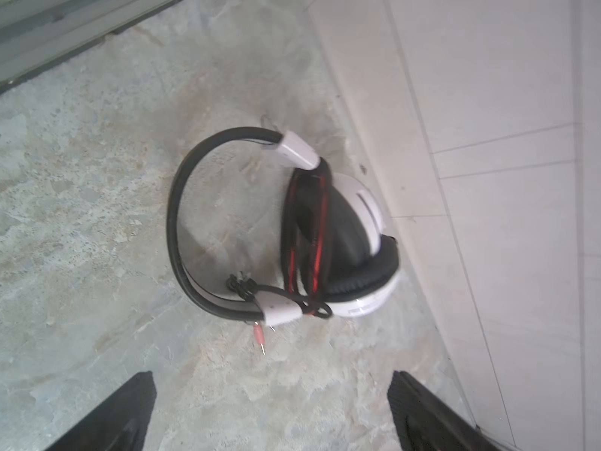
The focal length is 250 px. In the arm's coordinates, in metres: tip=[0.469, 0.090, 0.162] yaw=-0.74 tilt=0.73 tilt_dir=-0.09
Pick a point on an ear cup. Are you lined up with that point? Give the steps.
Ear cup: at (350, 243)
Going straight down, the gripper lands at: (166, 296)
Offset right in the picture ≈ 0.129 m
Offset up in the picture ≈ 0.042 m
Picture right, in the arm's axes = (cos(yaw), sin(yaw)) = (cos(-0.74), sin(-0.74)) = (0.738, -0.674)
Picture up, in the arm's axes = (-sin(yaw), cos(yaw)) = (0.674, 0.738)
Move = offset right * picture right + offset up * picture up = 0.129 * (0.738, -0.674) + 0.042 * (0.674, 0.738) = (0.124, -0.056) m
Goal = tip + move = (0.469, 0.090) + (0.124, -0.056) = (0.593, 0.034) m
Length of the move = sqrt(0.124^2 + (-0.056)^2) = 0.136 m
Lined up (within 0.02 m)? 0.136 >= 0.02, so no
